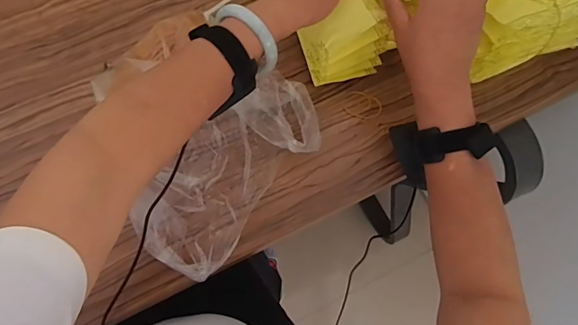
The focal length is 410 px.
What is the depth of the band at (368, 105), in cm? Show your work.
Edge pixels: (343, 105), (382, 105)
True span ~ 5.0 cm
Span in pixels = 382 - 343 = 39 px
Depth = focal length * true span / span in pixels = 410 * 5.0 / 39 = 52.6 cm
